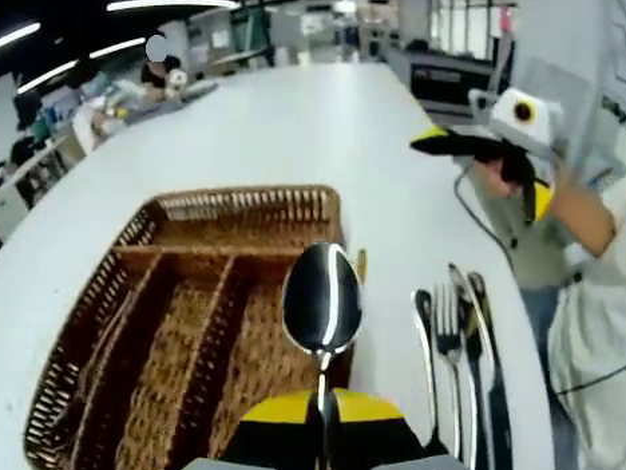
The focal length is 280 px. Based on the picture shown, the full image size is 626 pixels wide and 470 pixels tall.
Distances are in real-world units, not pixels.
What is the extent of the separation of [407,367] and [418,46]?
3.49 m

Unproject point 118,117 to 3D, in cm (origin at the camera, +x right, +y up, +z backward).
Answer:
(-87.4, 57.5, -99.5)

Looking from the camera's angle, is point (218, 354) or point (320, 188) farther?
point (320, 188)

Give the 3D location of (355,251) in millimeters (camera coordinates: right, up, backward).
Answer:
(44, -16, -294)

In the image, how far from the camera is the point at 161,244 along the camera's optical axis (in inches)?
12.82

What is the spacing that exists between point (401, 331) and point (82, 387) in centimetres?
31.6

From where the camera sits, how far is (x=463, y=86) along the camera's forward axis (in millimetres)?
2230

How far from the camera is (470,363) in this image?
18.7 cm

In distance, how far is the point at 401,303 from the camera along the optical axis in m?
0.24

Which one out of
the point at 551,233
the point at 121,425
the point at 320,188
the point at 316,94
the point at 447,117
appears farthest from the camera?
the point at 447,117

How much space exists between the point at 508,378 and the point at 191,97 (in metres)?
1.38

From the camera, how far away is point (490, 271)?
257 mm

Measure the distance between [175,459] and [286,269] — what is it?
0.581 ft

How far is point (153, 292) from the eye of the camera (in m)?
0.24

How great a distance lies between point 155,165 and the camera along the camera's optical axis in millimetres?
547

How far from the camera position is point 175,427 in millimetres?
132

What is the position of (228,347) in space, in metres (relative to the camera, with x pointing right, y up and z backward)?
(-0.070, -0.091, -0.213)

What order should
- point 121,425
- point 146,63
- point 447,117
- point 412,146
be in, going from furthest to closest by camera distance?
1. point 447,117
2. point 146,63
3. point 412,146
4. point 121,425

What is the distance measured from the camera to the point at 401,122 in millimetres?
581

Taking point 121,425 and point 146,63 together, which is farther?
point 146,63

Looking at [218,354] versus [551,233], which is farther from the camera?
[551,233]

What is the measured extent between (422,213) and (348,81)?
84.9 centimetres

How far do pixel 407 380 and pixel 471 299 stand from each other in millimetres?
104
